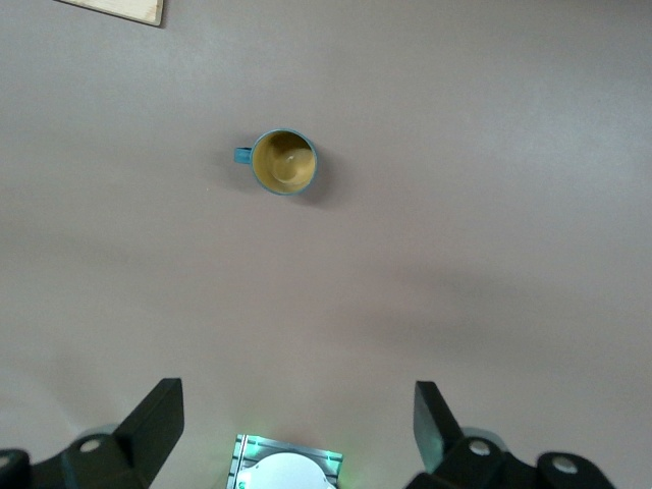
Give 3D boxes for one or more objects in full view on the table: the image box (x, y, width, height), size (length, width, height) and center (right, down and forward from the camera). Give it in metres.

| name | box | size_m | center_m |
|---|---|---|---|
| blue mug | [234, 128, 83, 68] | [0.094, 0.088, 0.069] | [-0.058, -0.113, 0.546] |

